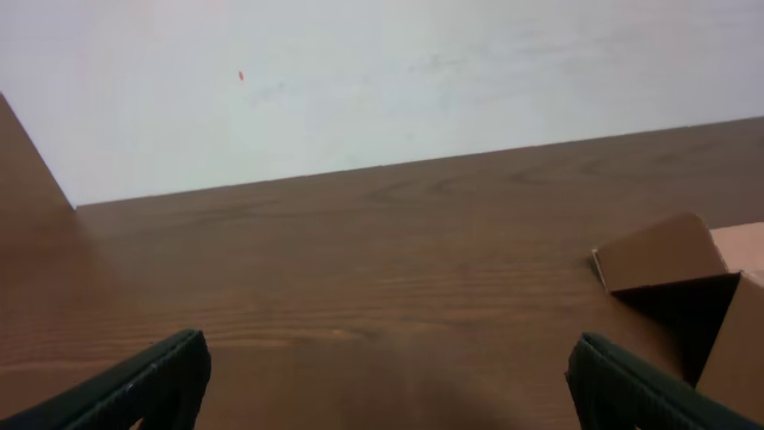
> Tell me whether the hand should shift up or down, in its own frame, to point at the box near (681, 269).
down
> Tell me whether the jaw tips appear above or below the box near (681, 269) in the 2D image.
below
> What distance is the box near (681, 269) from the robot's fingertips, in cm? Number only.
23.8
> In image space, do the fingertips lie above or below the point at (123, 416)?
above
